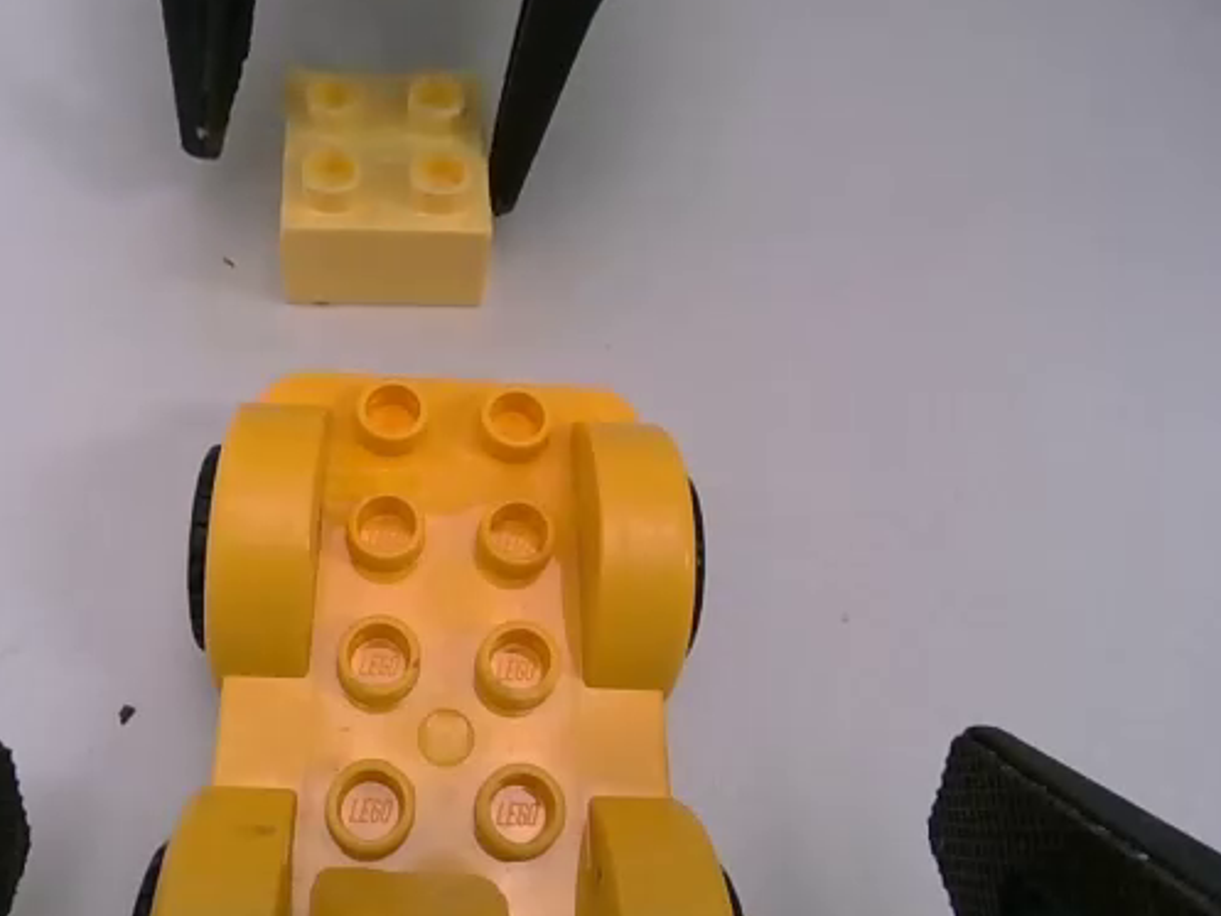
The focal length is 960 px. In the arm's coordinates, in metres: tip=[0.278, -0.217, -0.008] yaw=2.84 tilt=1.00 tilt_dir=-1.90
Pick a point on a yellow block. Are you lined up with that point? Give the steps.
Yellow block: pixel (389, 222)
Spot straight below the gripper: (479, 805)
Gap right in the image ≈ -0.013 m
Gap up in the image ≈ 0.084 m
Image right, in the arm's axes = (cos(yaw), sin(yaw)) = (cos(2.84), sin(2.84)) = (-0.955, 0.297)
Image up, in the arm's axes = (-sin(yaw), cos(yaw)) = (-0.297, -0.955)
Move = gap right × image right + gap up × image up = -0.013 × (-0.955, 0.297) + 0.084 × (-0.297, -0.955) = (-0.013, -0.084) m
New position = tip + move = (0.278, -0.217) + (-0.013, -0.084) = (0.265, -0.301) m
Length of the move = √((-0.013)² + (-0.084)²) = 0.085 m
Lined up (within 0.02 m)? 0.085 ≥ 0.02, so no
